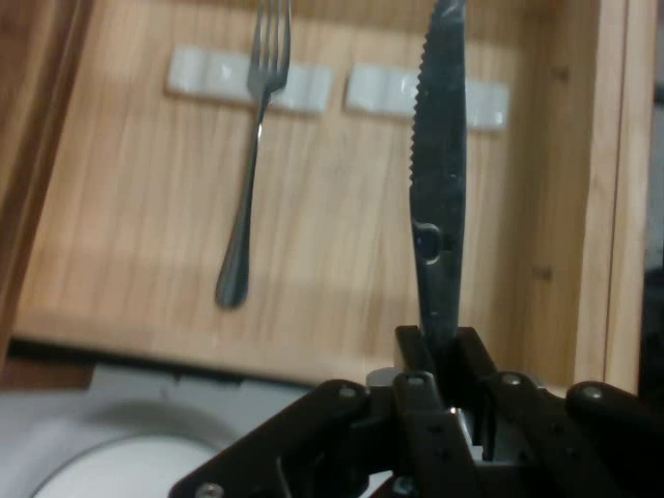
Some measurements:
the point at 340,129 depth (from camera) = 45 centimetres.
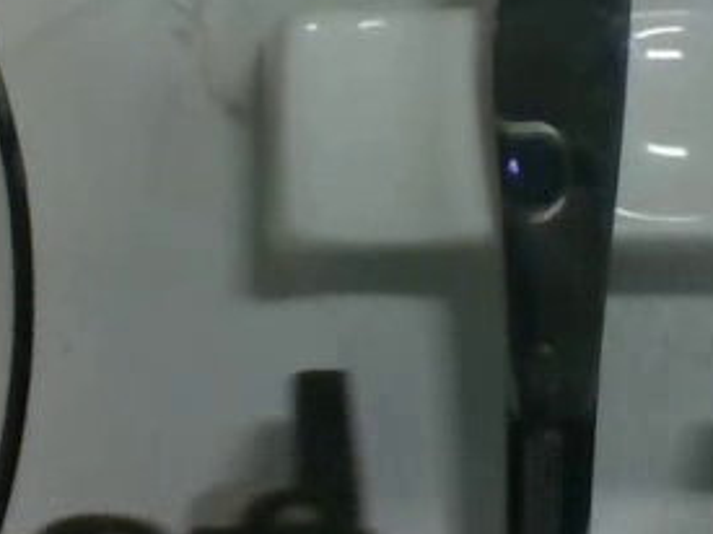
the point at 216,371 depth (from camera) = 20 centimetres.
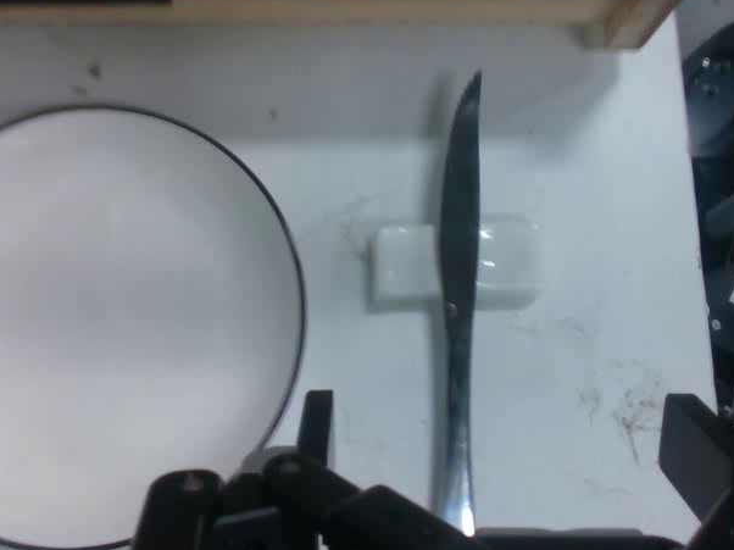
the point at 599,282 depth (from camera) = 31 centimetres.
